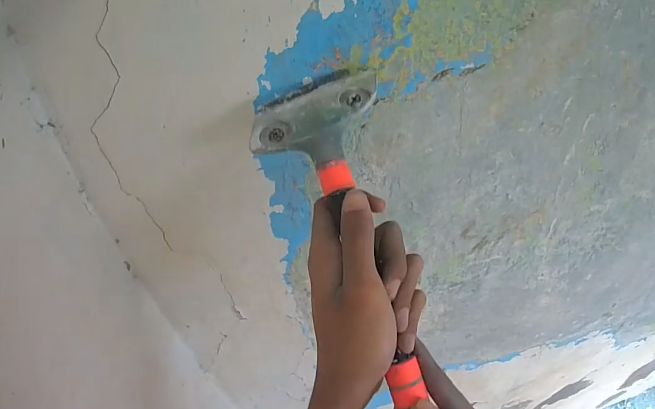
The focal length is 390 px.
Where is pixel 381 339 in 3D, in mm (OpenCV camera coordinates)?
(31, 77, 211)

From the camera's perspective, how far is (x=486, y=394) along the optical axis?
76.3 centimetres

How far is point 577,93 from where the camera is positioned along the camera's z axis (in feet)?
1.00

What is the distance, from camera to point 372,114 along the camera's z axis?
31.6cm

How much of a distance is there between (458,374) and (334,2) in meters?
0.68

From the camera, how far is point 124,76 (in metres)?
0.26

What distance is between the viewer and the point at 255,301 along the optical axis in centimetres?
44.8

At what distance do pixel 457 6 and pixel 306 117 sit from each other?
0.14m

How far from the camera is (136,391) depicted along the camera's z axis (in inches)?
13.35

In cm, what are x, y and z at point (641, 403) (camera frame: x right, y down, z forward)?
(161.1, 91.6, 128.6)

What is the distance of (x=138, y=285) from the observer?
0.40m

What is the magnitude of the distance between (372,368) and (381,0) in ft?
0.82

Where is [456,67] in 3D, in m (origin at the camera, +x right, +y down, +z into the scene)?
(0.101, -0.116, 0.291)

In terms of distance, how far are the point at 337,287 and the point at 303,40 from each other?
179 millimetres

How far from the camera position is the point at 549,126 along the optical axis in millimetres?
330

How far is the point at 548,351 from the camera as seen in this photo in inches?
26.18

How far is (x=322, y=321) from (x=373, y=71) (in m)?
0.18
